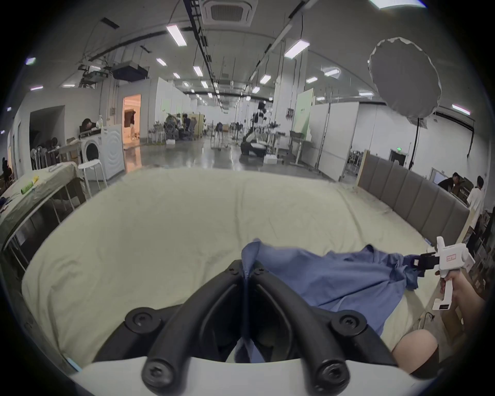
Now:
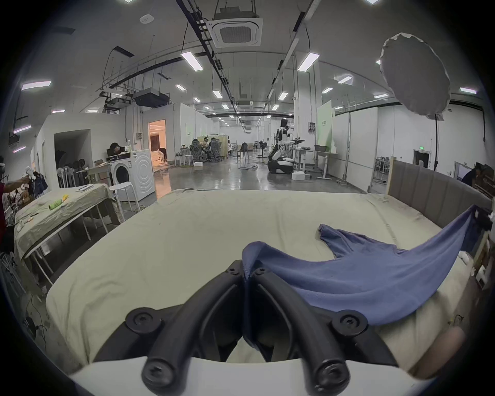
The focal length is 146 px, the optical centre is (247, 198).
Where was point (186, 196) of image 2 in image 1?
[150, 173]
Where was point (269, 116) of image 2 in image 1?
[249, 98]
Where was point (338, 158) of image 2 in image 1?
[313, 147]
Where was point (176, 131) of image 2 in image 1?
[151, 107]
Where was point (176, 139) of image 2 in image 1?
[151, 115]
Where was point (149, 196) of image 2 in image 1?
[118, 175]
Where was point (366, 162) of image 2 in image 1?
[340, 153]
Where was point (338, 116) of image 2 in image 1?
[318, 106]
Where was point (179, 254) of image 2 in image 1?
[134, 231]
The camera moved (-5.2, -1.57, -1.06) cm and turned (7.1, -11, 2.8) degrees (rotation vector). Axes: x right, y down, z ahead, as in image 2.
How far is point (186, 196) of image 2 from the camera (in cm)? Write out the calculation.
Same point in image 1: (150, 173)
Lens distortion: too large to triangulate
Estimated depth ≈ 93.0 cm
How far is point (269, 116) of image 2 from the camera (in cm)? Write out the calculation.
Same point in image 1: (249, 98)
Lens distortion: too large to triangulate
Estimated depth ≈ 708.9 cm
